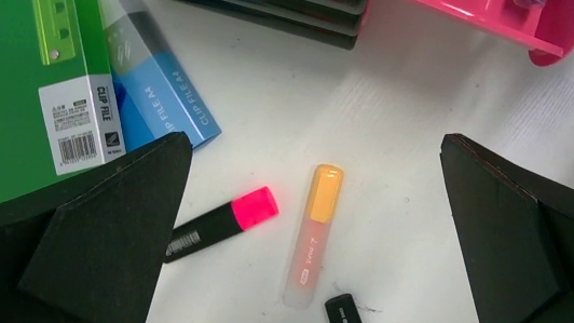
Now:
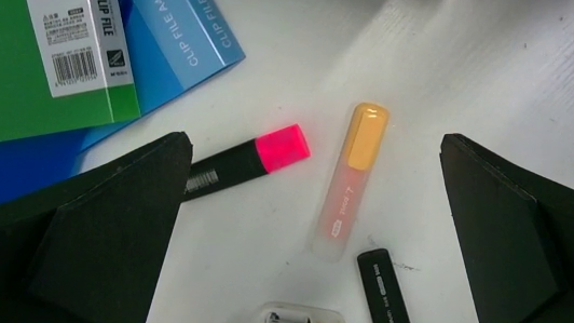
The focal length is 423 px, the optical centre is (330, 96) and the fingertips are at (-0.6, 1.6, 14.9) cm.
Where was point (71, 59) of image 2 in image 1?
[75, 142]
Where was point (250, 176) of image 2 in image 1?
[228, 235]
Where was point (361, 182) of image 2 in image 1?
[324, 233]
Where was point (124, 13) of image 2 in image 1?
[119, 101]
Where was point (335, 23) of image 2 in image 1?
[296, 100]
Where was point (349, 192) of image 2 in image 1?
[313, 243]
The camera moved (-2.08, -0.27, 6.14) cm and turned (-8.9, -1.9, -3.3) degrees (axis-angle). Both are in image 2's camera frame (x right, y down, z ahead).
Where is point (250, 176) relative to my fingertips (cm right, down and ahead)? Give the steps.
Match in image 1: (228, 235)
Lens distortion: small
Without the rotation = (228, 235) rotated by (8.9, 1.9, 3.3) degrees = (241, 159)
Disparity in y = 159 - 176 = -17 px
Pixels from centre = 159 - 96 = 63 px
Depth = (focal length * move down - pixels from centre * move ahead) / disparity = (423 * (-0.27) - 63 * 6.14) / (-17) = (-114.21 - 386.82) / (-17) = -501.03 / (-17) = 29.5 cm
Right of the camera = (x - centre x) * depth / focal length = (250 - 330) * 29.5 / 423 = -5.6 cm
Down from the camera = (y - centre y) * depth / focal length = (176 - 96) * 29.5 / 423 = 5.6 cm
From the fingertips = (right, down, depth) - fingertips = (-5.6, 5.6, 29.5) - (-0.6, 1.6, 14.9) = (-5.0, 4.0, 14.6) cm
Is that point where the fingertips would close? no
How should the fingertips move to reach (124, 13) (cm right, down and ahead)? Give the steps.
Match in image 1: (119, 101)
Lens distortion: small, but the shift is too small to rely on once the turn is undone
Depth by eye ≈ 29.1 cm
Right of the camera = (x - centre x) * depth / focal length = (124 - 330) * 29.1 / 423 = -14.2 cm
Down from the camera = (y - centre y) * depth / focal length = (13 - 96) * 29.1 / 423 = -5.7 cm
From the fingertips = (right, down, depth) - fingertips = (-14.2, -5.7, 29.1) - (-0.6, 1.6, 14.9) = (-13.6, -7.3, 14.2) cm
Is that point where the fingertips would close? no
